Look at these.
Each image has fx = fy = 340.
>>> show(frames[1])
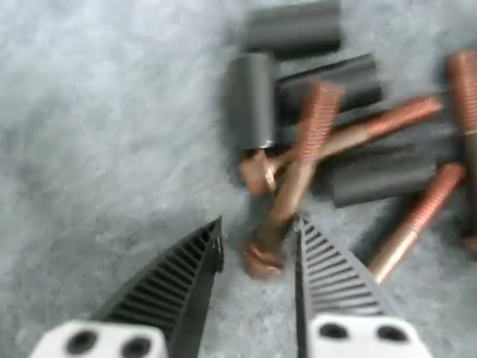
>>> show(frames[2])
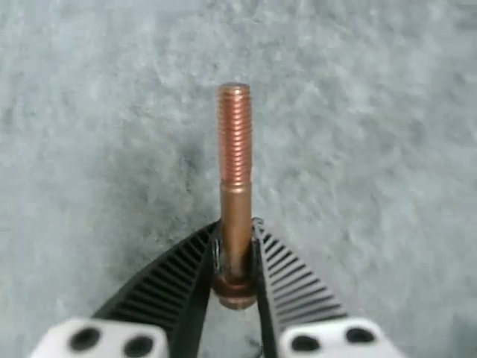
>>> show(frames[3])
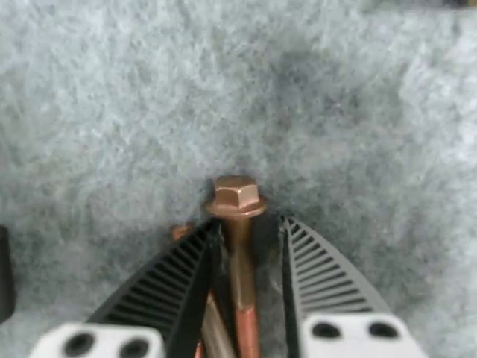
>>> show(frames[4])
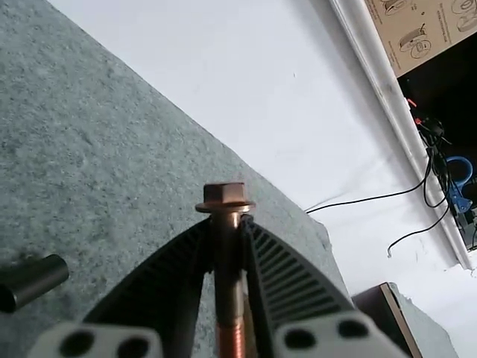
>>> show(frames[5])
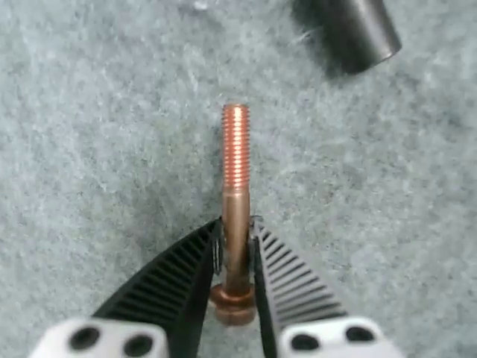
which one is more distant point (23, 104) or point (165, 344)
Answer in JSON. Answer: {"estimate": "point (23, 104)"}
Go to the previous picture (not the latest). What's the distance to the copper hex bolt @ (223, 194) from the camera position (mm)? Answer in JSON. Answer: {"estimate_mm": 117}
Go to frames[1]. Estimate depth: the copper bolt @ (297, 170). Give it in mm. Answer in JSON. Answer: {"estimate_mm": 121}
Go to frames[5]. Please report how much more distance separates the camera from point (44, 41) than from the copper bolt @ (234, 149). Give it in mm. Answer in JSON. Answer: {"estimate_mm": 33}
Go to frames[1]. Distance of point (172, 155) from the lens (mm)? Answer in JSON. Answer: {"estimate_mm": 139}
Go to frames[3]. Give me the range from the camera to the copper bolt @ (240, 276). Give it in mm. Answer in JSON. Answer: {"estimate_mm": 114}
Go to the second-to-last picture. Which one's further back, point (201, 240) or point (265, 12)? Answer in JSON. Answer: {"estimate": "point (265, 12)"}
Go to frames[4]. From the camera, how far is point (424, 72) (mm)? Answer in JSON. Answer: {"estimate_mm": 583}
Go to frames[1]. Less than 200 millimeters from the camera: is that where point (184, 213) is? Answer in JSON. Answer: {"estimate": true}
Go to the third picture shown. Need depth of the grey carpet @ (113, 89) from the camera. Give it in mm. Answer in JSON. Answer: {"estimate_mm": 105}
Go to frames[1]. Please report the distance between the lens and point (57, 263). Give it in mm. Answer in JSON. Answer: {"estimate_mm": 147}
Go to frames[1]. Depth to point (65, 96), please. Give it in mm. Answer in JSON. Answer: {"estimate_mm": 144}
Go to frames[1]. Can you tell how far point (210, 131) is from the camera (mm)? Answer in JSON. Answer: {"estimate_mm": 136}
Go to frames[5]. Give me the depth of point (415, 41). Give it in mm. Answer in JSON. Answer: {"estimate_mm": 112}
